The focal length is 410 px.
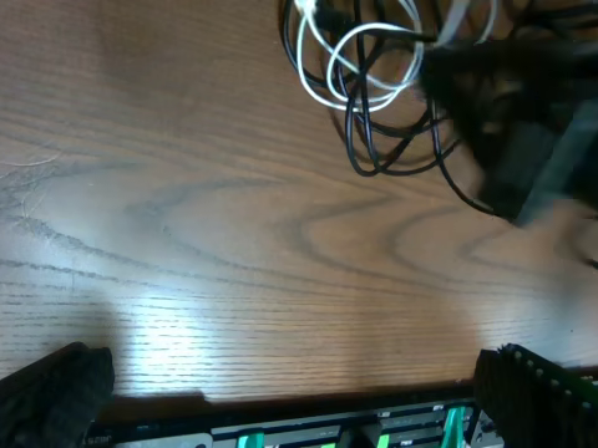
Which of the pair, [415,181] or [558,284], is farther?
[558,284]

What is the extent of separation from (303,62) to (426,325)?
285 millimetres

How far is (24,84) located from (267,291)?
0.221 m

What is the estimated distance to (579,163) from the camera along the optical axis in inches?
6.40

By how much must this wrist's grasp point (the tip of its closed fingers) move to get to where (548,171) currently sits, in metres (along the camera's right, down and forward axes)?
(0.102, -0.055, 0.068)

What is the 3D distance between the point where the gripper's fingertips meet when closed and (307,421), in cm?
31.3

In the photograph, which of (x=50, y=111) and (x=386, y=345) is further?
(x=386, y=345)

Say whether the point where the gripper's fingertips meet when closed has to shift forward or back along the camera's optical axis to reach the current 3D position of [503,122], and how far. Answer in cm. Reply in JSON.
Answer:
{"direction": "forward", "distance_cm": 9.0}

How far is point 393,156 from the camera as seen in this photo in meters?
0.349

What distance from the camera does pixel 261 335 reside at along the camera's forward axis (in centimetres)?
34.8

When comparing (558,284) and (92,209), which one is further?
(558,284)

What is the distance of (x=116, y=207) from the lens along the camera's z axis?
27.7 cm

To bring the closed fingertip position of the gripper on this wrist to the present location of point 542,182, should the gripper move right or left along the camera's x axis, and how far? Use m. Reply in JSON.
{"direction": "right", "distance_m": 0.101}

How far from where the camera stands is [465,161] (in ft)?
1.247

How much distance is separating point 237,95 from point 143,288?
157mm

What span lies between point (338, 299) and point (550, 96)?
0.246m

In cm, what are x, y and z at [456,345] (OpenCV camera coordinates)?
(17.3, 13.4, 44.4)

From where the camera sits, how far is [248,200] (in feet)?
1.021

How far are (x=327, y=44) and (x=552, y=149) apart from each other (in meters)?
0.190

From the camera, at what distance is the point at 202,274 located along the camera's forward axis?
31.3cm

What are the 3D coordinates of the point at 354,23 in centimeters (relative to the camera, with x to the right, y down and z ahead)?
(4.1, -15.1, 30.3)

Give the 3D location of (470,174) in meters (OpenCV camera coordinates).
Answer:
(0.164, -0.047, 0.387)

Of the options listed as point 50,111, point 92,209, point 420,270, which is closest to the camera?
point 50,111

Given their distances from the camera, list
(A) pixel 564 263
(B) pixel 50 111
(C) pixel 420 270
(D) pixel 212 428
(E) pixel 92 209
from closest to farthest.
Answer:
(B) pixel 50 111
(E) pixel 92 209
(D) pixel 212 428
(C) pixel 420 270
(A) pixel 564 263

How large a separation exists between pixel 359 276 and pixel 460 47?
0.699 ft

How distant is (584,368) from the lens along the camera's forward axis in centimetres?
55.5

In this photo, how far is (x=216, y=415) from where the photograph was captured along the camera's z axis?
0.345 metres
